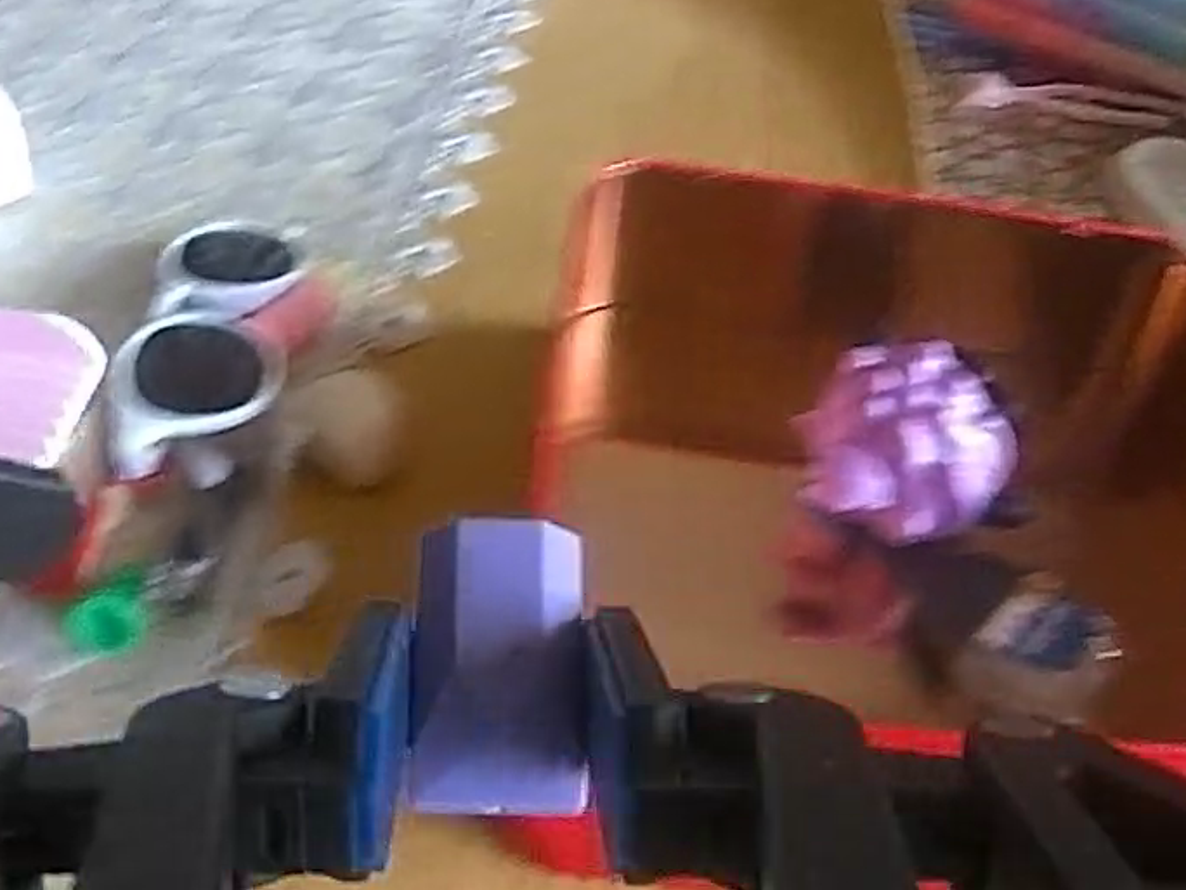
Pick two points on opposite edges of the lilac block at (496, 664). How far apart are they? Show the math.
Real size: about 3.4 cm
Edge pixels: (496, 519), (496, 819)
Size in pixels = 819 - 519 = 300 px
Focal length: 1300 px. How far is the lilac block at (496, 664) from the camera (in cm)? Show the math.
Distance from the camera = focal length * real size / size in pixels = 1300 * 3.4 / 300 = 14.7 cm
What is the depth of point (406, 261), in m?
0.42
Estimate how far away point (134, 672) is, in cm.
29.0
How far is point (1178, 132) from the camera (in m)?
0.51
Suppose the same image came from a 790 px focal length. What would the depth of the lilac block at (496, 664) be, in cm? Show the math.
Distance from the camera = focal length * real size / size in pixels = 790 * 3.4 / 300 = 9.0 cm
